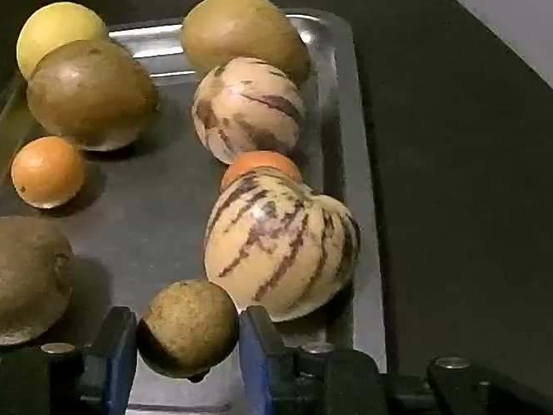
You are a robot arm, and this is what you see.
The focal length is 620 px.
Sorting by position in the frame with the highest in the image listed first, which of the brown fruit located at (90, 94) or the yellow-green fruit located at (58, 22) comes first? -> the yellow-green fruit
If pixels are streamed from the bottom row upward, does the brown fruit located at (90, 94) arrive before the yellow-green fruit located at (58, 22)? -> yes
